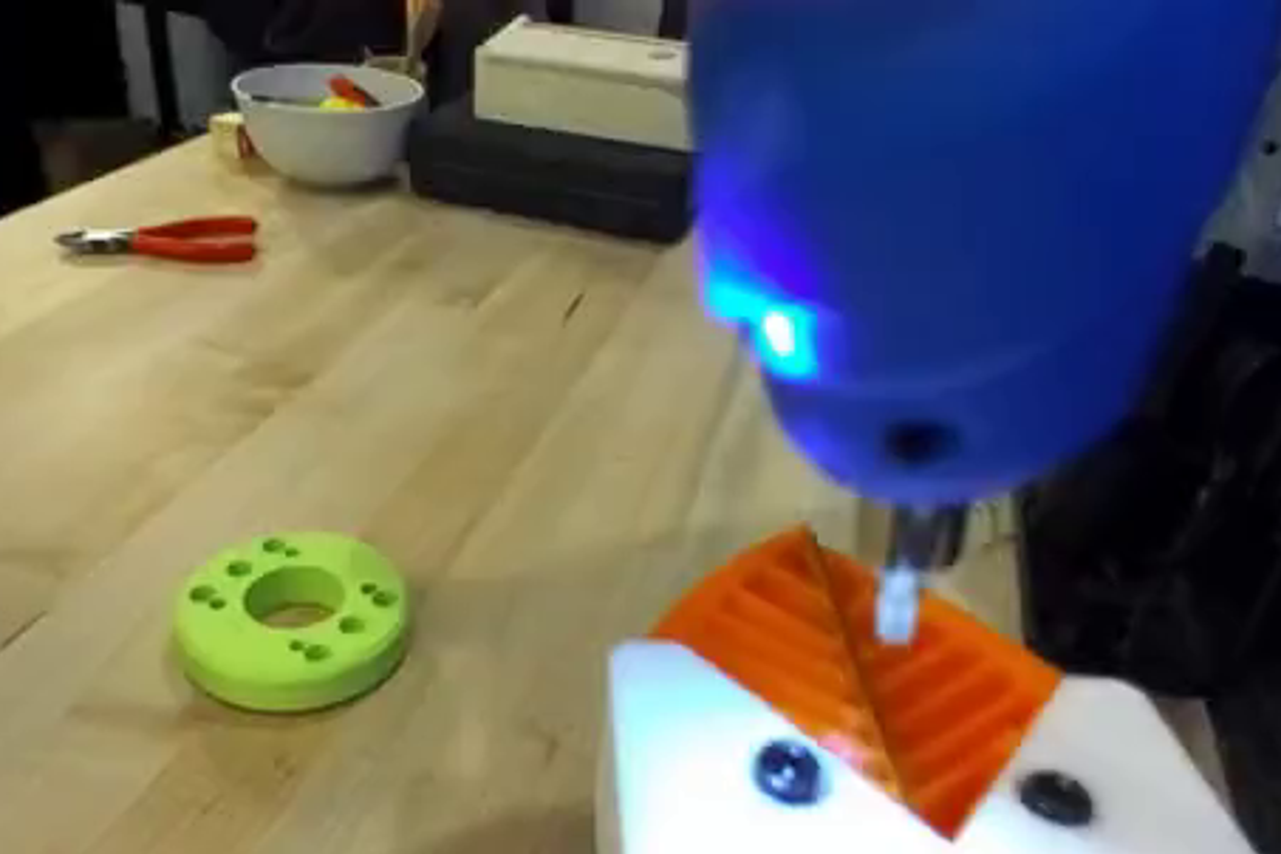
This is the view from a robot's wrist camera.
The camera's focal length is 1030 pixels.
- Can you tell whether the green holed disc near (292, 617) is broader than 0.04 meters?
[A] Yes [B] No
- A
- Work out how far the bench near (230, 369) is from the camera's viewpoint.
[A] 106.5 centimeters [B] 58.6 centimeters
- B
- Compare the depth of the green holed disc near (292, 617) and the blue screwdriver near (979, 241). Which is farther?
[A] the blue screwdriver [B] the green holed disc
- B
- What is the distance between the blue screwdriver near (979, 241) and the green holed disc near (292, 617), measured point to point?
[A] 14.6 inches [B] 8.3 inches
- A
